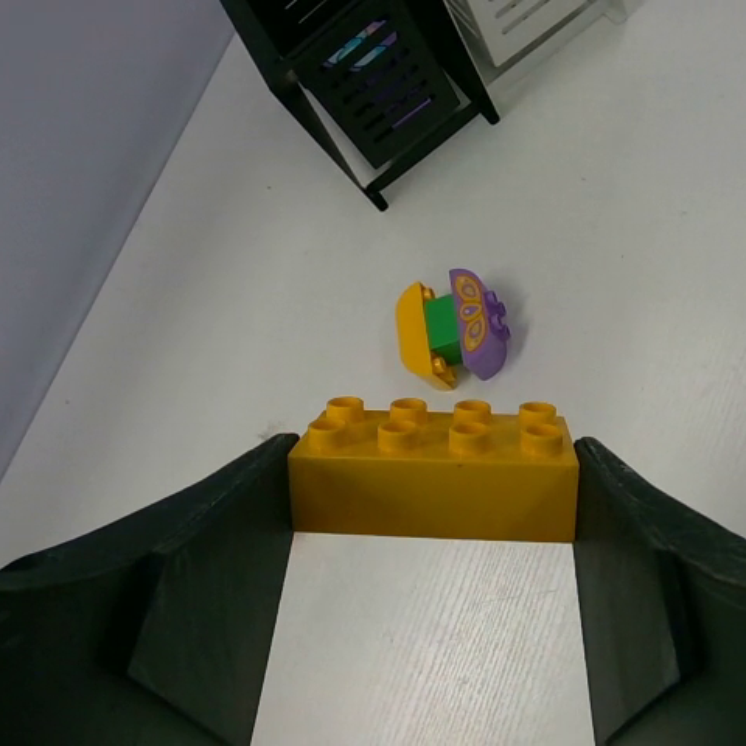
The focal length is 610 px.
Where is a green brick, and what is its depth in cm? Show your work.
Location: (442, 314)
Endpoints: (438, 298), (448, 364)
Size in the image = sqrt((448 - 438)^2 + (364 - 298)^2) = 67 px
Physical size ≈ 4.0 cm
Depth = focal length * physical size / size in the image = 610 * 4.0 / 67 = 36.4 cm
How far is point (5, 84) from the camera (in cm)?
48.5
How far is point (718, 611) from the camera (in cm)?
6.1
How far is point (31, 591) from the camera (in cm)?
5.5
